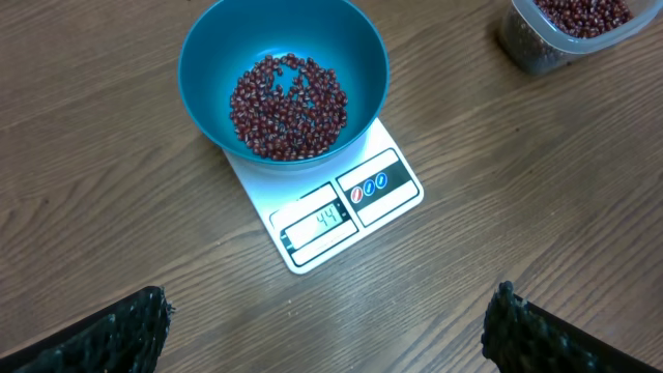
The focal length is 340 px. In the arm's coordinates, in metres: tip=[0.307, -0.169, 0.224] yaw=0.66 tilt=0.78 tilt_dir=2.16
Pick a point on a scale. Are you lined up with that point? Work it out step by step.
Scale: at (259, 191)
Going straight down, the gripper lands at: (314, 300)
Offset right in the picture ≈ -0.054 m
Offset up in the picture ≈ 0.098 m
Picture right, in the arm's axes = (cos(yaw), sin(yaw)) = (cos(0.66), sin(0.66)) = (0.790, 0.613)
Picture up, in the arm's axes = (-sin(yaw), cos(yaw)) = (-0.613, 0.790)
Move = offset right × picture right + offset up × picture up = -0.054 × (0.790, 0.613) + 0.098 × (-0.613, 0.790) = (-0.103, 0.044) m
Target = tip + move = (0.307, -0.169) + (-0.103, 0.044) = (0.204, -0.125) m
Distance to move = √((-0.103)² + 0.044²) = 0.112 m
Lined up (within 0.02 m)? 0.112 ≥ 0.02, so no
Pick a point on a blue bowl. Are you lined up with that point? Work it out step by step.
Blue bowl: at (207, 62)
Going straight down, the gripper lands at: (314, 300)
Offset right in the picture ≈ -0.100 m
Offset up in the picture ≈ 0.197 m
Picture right, in the arm's axes = (cos(yaw), sin(yaw)) = (cos(0.66), sin(0.66)) = (0.790, 0.613)
Picture up, in the arm's axes = (-sin(yaw), cos(yaw)) = (-0.613, 0.790)
Move = offset right × picture right + offset up × picture up = -0.100 × (0.790, 0.613) + 0.197 × (-0.613, 0.790) = (-0.200, 0.094) m
Target = tip + move = (0.307, -0.169) + (-0.200, 0.094) = (0.107, -0.075) m
Distance to move = √((-0.200)² + 0.094²) = 0.221 m
Lined up (within 0.02 m)? 0.221 ≥ 0.02, so no
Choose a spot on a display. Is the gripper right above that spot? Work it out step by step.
Display: at (323, 220)
Going straight down, the gripper lands at: (314, 300)
Offset right in the picture ≈ 0.007 m
Offset up in the picture ≈ 0.072 m
Picture right, in the arm's axes = (cos(yaw), sin(yaw)) = (cos(0.66), sin(0.66)) = (0.790, 0.613)
Picture up, in the arm's axes = (-sin(yaw), cos(yaw)) = (-0.613, 0.790)
Move = offset right × picture right + offset up × picture up = 0.007 × (0.790, 0.613) + 0.072 × (-0.613, 0.790) = (-0.039, 0.061) m
Target = tip + move = (0.307, -0.169) + (-0.039, 0.061) = (0.268, -0.108) m
Distance to move = √((-0.039)² + 0.061²) = 0.072 m
Lined up (within 0.02 m)? 0.072 ≥ 0.02, so no
